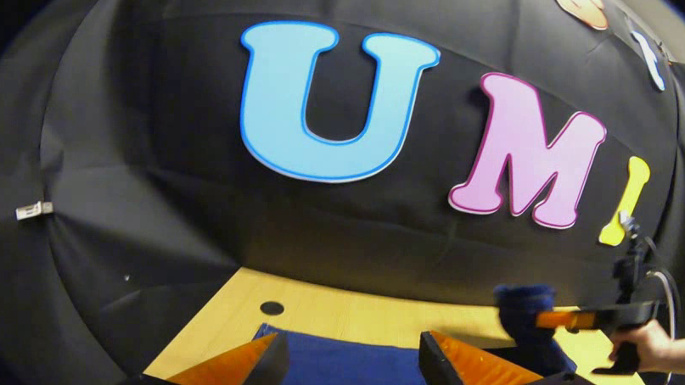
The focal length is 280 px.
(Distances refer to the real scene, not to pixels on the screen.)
<question>how far is it the spot at column 480, row 44 to the spot at column 339, row 164
Use a full sentence.</question>
<answer>The vector from the spot at column 480, row 44 to the spot at column 339, row 164 has a length of 0.369 m.</answer>
<question>From the camera, how far is the spot at column 169, row 87? Use a full sentence.</question>
<answer>Judging by eye, the spot at column 169, row 87 is 0.432 m from the camera.</answer>
<question>Give me the depth of the spot at column 339, row 164. Use a full sentence.</question>
<answer>The camera sees the spot at column 339, row 164 at a depth of 0.475 m.</answer>
<question>How much is the distance from the spot at column 406, row 136 to the spot at column 169, row 87? Use a full sentence.</question>
<answer>The distance of the spot at column 406, row 136 from the spot at column 169, row 87 is about 0.480 m.</answer>
